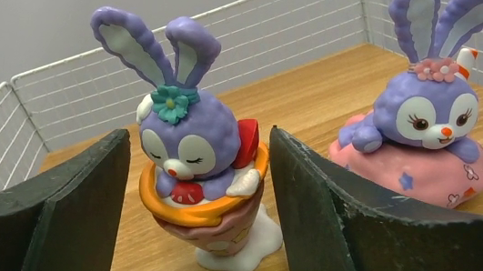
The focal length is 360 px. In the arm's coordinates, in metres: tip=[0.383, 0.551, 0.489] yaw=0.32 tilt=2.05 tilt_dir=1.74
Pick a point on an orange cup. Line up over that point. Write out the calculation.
Orange cup: pixel (215, 231)
Going straight down, the gripper lands at: (227, 225)
Error right in the image ≈ 0.002 m
Error up in the image ≈ -0.038 m
Image right, in the arm's axes = (cos(yaw), sin(yaw)) = (cos(0.32), sin(0.32)) = (0.949, 0.315)
Image up, in the arm's axes = (-sin(yaw), cos(yaw)) = (-0.315, 0.949)
Move = error right × image right + error up × image up = 0.002 × (0.949, 0.315) + (-0.038) × (-0.315, 0.949) = (0.014, -0.035) m
Target = tip + move = (0.383, 0.551) + (0.014, -0.035) = (0.397, 0.516) m
Distance to move = √(0.014² + (-0.035)²) = 0.038 m
Lined up before the move (within 0.02 m)? 0.038 ≥ 0.02, so no
